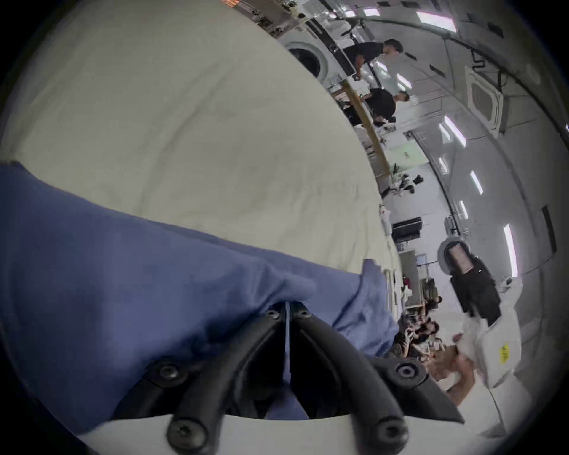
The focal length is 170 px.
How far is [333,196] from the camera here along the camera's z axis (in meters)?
0.260

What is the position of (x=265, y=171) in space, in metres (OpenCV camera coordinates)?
(-0.018, -0.050, 0.144)

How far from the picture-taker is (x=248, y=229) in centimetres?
11.7

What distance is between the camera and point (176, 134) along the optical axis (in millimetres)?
83

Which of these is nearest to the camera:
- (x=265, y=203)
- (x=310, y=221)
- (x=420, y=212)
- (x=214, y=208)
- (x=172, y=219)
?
(x=172, y=219)

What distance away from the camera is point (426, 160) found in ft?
11.398

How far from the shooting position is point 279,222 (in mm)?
144

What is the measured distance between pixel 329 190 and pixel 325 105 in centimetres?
44.0

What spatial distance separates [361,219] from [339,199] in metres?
0.131

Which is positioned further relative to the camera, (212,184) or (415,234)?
(415,234)

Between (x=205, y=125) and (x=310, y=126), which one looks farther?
(x=310, y=126)

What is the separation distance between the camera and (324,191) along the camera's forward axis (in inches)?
9.33

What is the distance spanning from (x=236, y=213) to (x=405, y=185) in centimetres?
430.4

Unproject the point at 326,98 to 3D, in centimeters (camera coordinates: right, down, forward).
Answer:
(18.1, -56.1, 57.6)

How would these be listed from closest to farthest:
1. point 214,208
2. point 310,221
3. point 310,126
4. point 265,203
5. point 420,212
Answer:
point 214,208
point 265,203
point 310,221
point 310,126
point 420,212

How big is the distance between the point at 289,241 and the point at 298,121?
202 millimetres

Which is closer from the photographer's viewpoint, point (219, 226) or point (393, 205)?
point (219, 226)

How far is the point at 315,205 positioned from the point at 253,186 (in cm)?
9.5

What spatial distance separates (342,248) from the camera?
0.239 meters

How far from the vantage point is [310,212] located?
0.623 ft

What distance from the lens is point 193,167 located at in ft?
0.299

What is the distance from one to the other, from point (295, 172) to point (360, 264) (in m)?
0.214

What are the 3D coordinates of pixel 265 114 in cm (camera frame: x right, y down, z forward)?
(-2.3, -13.1, 16.6)
